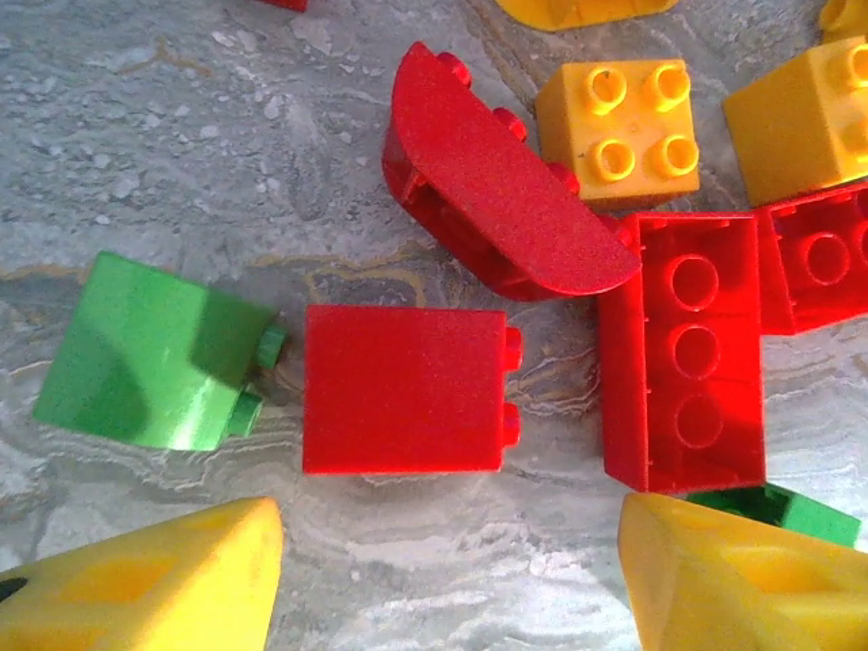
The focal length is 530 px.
**Before the grasp: does the red plastic brick seen at (404, 383) fit within a 52 mm grip aperture? Reply YES or NO.**
YES.

**teleop here, will the green lego seen at (158, 353) fit between the pads at 80 mm open? Reply YES or NO.**
YES.

